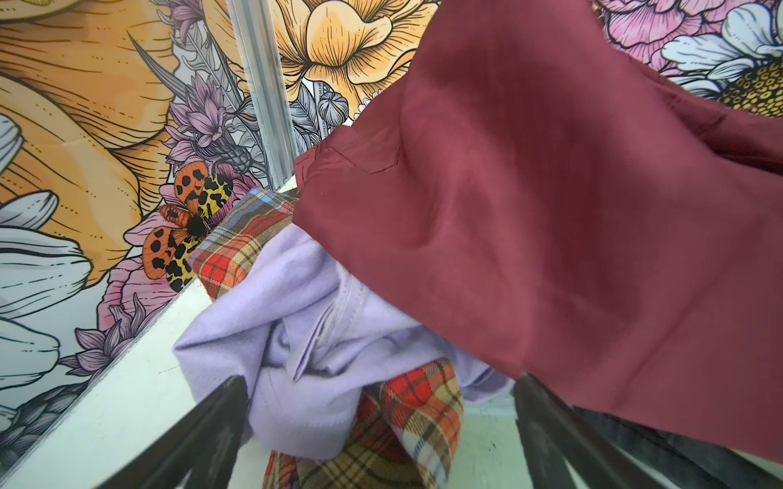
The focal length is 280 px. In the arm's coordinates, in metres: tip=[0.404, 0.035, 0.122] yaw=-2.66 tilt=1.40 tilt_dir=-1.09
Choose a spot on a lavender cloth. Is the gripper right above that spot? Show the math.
Lavender cloth: pixel (278, 335)
Spot straight below the gripper: (380, 455)
Offset right in the picture ≈ -0.058 m
Offset up in the picture ≈ 0.052 m
Picture right, in the arm's axes = (cos(yaw), sin(yaw)) = (cos(-2.66), sin(-2.66)) = (-0.886, -0.463)
Picture up, in the arm's axes = (-sin(yaw), cos(yaw)) = (0.463, -0.886)
Move = offset right × picture right + offset up × picture up = -0.058 × (-0.886, -0.463) + 0.052 × (0.463, -0.886) = (0.075, -0.019) m
Target = tip + move = (0.404, 0.035) + (0.075, -0.019) = (0.479, 0.016) m
Distance to move = √(0.075² + (-0.019)²) = 0.077 m
Lined up (within 0.02 m)? 0.077 ≥ 0.02, so no
